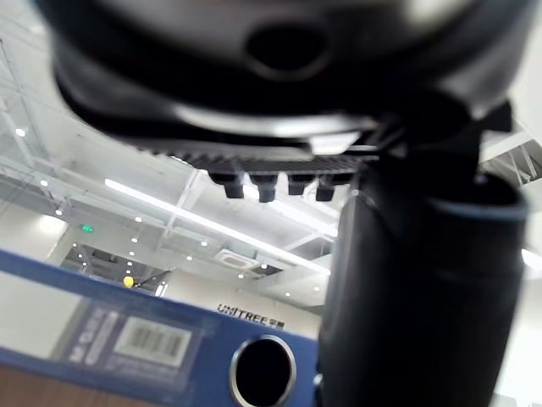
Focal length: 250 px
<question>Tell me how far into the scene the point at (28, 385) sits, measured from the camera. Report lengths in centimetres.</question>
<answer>In this image, the depth of the point at (28, 385) is roughly 14.5 centimetres.</answer>
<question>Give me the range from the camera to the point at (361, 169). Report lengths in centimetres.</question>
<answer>The z-distance from the camera to the point at (361, 169) is 6.4 centimetres.</answer>
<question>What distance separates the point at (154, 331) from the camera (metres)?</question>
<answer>The camera sees the point at (154, 331) at a depth of 0.209 metres.</answer>
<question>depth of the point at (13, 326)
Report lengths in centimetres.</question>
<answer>The estimated depth of the point at (13, 326) from the camera is 17.8 centimetres.</answer>
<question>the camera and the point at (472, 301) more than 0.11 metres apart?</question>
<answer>No.</answer>
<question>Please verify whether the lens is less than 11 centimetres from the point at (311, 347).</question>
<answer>No.</answer>
